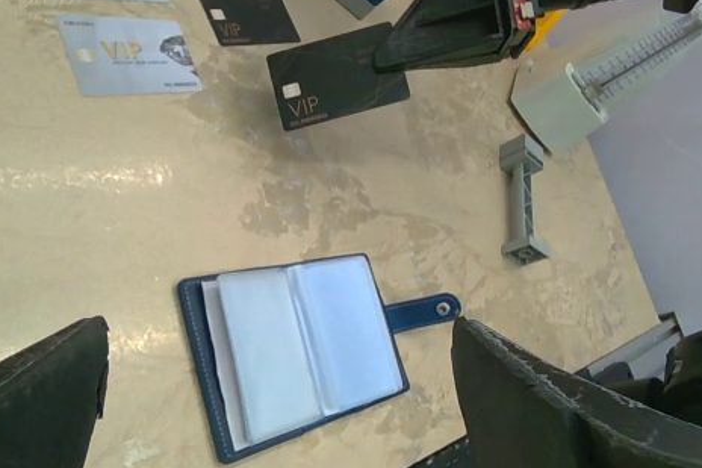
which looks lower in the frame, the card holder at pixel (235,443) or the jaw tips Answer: the card holder at pixel (235,443)
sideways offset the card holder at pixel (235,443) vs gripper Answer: left 3.2 cm
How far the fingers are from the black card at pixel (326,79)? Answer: 26.5 cm
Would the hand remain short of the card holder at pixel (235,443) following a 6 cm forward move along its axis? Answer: no
